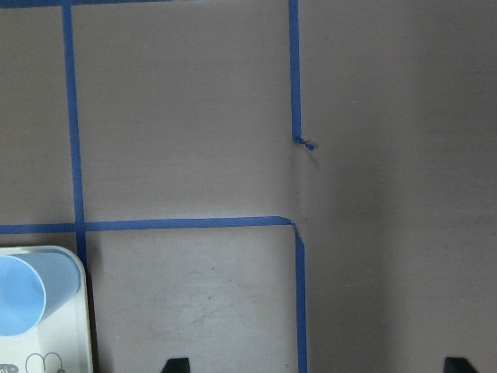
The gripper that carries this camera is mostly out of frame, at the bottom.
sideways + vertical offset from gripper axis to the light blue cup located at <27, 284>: Move 11.6 inches to the left and 1.9 inches down.
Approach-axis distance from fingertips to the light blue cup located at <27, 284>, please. 11.0 inches.
